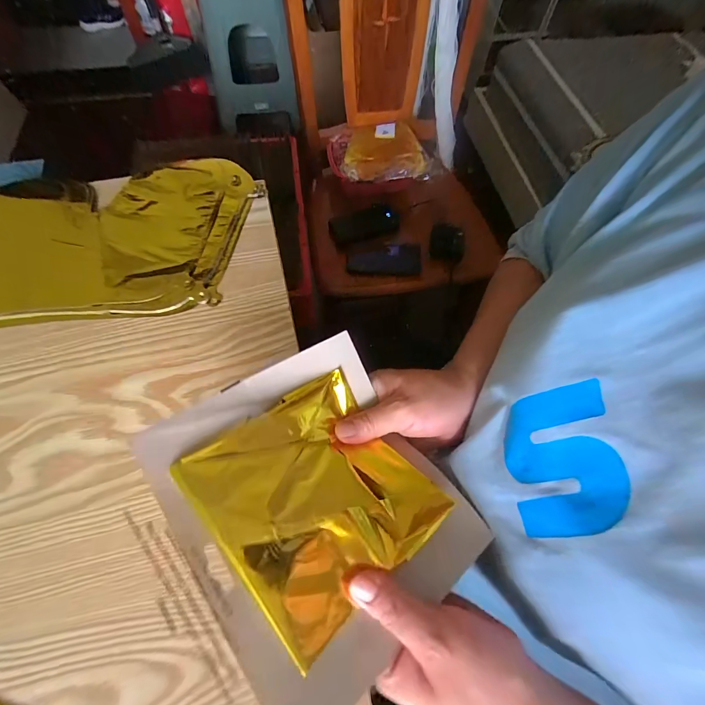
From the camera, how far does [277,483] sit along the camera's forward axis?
232 millimetres

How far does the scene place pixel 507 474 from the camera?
0.734 feet

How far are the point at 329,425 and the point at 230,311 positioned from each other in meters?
0.171

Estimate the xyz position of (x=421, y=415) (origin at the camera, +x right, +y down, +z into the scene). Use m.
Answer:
(0.051, 0.046, 0.265)

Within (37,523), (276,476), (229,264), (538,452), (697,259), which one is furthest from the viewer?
(229,264)

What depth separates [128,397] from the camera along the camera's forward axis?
0.327 m

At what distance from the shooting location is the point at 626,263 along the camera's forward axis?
0.198 m

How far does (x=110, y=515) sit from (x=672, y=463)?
369mm

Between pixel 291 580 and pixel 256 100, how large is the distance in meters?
1.997

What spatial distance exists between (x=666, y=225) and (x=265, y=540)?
0.278 m

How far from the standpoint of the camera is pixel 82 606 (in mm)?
263

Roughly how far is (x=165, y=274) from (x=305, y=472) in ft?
0.869

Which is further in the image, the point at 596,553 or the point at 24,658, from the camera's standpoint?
the point at 24,658

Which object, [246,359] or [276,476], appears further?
[246,359]

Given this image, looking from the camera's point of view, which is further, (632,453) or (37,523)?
(37,523)

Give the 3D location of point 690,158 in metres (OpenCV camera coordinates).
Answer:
(0.175, -0.100, 0.187)

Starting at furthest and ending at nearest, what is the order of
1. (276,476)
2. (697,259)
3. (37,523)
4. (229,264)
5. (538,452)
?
(229,264), (37,523), (276,476), (538,452), (697,259)

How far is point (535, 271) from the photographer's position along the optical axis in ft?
1.131

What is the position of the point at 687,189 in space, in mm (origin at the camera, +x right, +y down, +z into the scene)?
(171, -83, 185)

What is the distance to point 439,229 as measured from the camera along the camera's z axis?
86.3cm

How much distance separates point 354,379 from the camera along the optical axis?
0.283 m

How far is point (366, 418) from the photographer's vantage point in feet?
0.890

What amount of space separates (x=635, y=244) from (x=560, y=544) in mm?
168
